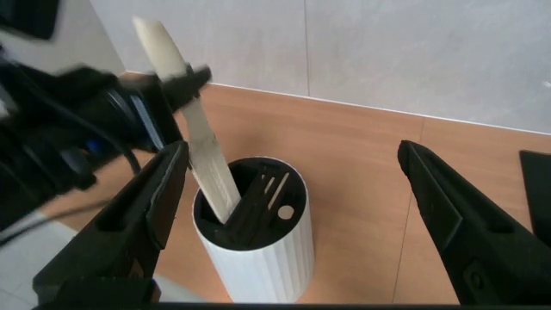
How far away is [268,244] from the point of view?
0.33 meters

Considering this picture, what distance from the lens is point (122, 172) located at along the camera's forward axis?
756 mm

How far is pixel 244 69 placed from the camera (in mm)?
869

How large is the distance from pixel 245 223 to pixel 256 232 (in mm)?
18

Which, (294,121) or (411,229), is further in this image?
(294,121)

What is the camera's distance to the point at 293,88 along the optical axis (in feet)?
2.74

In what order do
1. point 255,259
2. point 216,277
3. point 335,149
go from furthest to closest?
1. point 335,149
2. point 216,277
3. point 255,259

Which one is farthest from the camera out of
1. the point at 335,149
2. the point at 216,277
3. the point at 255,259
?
the point at 335,149

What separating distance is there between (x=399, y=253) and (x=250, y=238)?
0.994ft

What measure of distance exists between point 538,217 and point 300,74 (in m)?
0.60

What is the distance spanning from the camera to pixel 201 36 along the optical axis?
2.810ft

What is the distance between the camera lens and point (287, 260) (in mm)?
356

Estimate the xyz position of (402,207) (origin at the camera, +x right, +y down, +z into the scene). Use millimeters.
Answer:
(256, 106, 559)

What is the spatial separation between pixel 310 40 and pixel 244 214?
1.707 ft

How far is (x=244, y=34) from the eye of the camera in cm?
77.8

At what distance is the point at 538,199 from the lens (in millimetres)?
523

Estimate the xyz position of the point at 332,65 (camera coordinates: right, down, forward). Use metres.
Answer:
(0.151, -0.229, 0.726)

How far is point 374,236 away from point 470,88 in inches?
15.59

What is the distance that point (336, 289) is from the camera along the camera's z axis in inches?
18.28

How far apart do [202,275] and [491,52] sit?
708 mm

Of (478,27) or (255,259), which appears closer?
(255,259)

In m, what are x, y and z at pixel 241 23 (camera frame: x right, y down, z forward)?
(-0.091, -0.356, 0.761)

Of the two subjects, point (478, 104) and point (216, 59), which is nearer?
point (478, 104)
